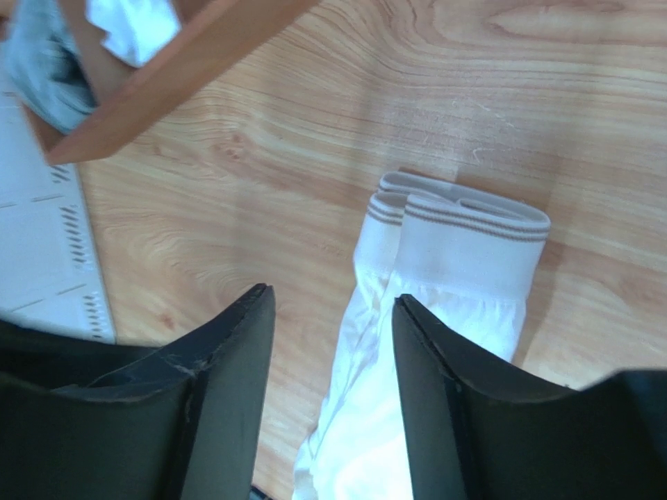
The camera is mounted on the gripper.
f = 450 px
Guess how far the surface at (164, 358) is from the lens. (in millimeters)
88
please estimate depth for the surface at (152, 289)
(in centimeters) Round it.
37
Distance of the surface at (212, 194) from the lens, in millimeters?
302
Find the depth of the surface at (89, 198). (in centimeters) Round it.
38
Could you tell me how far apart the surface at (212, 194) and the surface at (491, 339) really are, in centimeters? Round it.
20
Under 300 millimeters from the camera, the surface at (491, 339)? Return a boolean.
True
